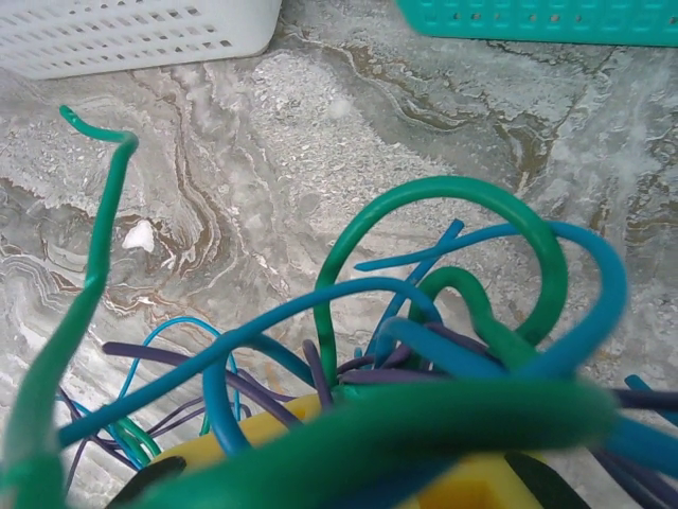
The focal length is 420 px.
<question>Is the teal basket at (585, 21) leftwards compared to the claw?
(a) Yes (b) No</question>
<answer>(b) No</answer>
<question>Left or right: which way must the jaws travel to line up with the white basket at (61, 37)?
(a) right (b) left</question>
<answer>(b) left</answer>
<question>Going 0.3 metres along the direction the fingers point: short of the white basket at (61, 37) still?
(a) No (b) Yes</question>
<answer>(a) No</answer>
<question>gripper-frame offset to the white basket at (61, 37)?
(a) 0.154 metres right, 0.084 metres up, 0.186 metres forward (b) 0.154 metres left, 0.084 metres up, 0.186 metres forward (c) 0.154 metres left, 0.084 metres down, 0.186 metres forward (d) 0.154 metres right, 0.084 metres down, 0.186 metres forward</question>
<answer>(b) 0.154 metres left, 0.084 metres up, 0.186 metres forward</answer>
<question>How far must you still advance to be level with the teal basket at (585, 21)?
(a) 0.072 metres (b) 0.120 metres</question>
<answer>(b) 0.120 metres</answer>
